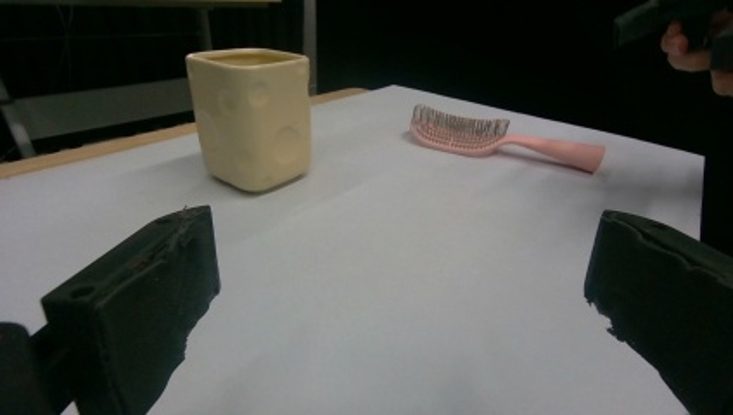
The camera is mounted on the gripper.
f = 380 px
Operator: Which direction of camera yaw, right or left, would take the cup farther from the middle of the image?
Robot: right
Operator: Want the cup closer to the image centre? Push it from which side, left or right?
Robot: left
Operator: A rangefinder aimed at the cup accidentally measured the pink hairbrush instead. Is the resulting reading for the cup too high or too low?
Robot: too high
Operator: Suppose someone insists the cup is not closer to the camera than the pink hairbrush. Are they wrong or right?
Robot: wrong
